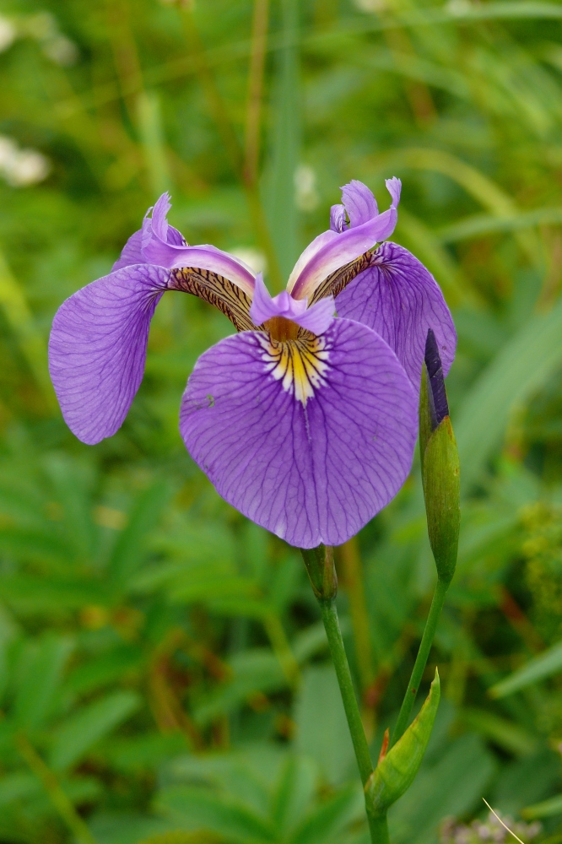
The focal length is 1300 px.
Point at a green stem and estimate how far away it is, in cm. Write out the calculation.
Position in the image: (347, 688)
Opposite edges: (325, 600), (382, 840)
Apparent size = sqrt((382 - 325)^2 + (840 - 600)^2) = 247 px
True size ≈ 5.0 cm
Depth = focal length * true size / apparent size = 1300 * 5.0 / 247 = 26.3 cm
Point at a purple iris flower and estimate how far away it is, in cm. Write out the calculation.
Position in the image: (278, 371)
Opposite edges: (52, 331), (444, 371)
Apparent size = sqrt((444 - 52)^2 + (371 - 331)^2) = 394 px
True size ≈ 7.9 cm
Depth = focal length * true size / apparent size = 1300 * 7.9 / 394 = 26.1 cm
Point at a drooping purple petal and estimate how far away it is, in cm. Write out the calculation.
Position in the image: (303, 429)
Opposite edges: (183, 402), (411, 454)
Apparent size = sqrt((411 - 183)^2 + (454 - 402)^2) = 234 px
True size ≈ 4.6 cm
Depth = focal length * true size / apparent size = 1300 * 4.6 / 234 = 25.6 cm
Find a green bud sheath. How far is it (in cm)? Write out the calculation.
Position in the image: (440, 467)
Opposite edges: (431, 332), (448, 582)
Apparent size = sqrt((448 - 431)^2 + (582 - 332)^2) = 251 px
True size ≈ 5.0 cm
Depth = focal length * true size / apparent size = 1300 * 5.0 / 251 = 25.9 cm
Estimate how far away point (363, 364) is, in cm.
25.3
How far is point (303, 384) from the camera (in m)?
0.261
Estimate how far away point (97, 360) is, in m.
0.280
